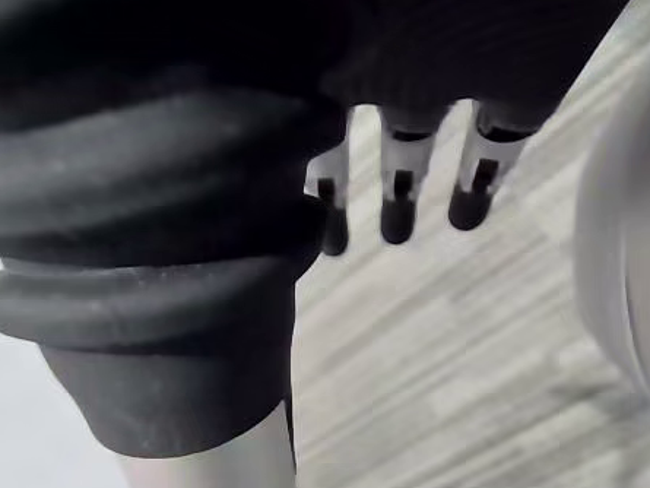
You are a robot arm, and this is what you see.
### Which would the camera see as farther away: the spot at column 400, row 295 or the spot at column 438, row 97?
the spot at column 400, row 295

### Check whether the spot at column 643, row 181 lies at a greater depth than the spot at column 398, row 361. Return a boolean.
false

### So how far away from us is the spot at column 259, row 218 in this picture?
~2.2 inches

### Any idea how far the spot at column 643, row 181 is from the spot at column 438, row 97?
~5.4 inches

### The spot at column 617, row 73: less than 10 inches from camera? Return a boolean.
false

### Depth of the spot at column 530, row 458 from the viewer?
~19.7 inches

